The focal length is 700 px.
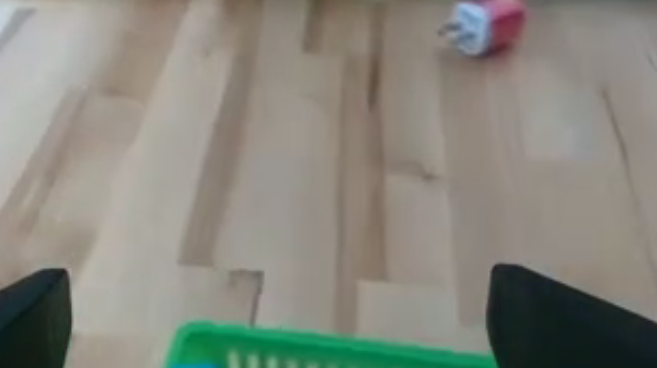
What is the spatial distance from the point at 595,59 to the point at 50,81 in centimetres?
34.4

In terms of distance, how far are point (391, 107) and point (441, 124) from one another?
0.102ft

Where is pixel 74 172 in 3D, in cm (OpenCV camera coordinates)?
(-14.2, -0.7, 37.6)

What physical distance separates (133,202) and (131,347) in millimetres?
89

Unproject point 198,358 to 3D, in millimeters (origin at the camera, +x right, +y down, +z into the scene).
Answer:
(-46, 61, 243)

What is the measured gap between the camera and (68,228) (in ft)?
1.136

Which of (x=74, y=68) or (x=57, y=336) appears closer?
(x=57, y=336)

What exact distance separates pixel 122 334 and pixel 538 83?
0.288m

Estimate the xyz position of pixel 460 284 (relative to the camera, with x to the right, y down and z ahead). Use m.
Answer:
(0.058, 0.046, 0.333)

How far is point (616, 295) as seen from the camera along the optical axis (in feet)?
1.094

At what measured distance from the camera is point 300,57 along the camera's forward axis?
461mm

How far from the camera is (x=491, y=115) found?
1.386ft

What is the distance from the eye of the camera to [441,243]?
13.81 inches

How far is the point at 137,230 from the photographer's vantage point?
34.7cm

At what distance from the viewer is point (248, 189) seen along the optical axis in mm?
371

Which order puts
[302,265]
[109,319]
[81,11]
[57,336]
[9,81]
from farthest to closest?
[81,11] → [9,81] → [302,265] → [109,319] → [57,336]

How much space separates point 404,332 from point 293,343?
0.274 feet

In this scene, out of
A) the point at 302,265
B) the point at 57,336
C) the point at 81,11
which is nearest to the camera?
the point at 57,336

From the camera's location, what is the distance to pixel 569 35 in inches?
19.07

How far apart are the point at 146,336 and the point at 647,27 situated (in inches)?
15.02

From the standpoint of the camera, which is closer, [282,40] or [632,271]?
[632,271]

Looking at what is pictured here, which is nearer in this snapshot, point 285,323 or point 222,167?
point 285,323

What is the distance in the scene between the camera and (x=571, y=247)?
35.2cm
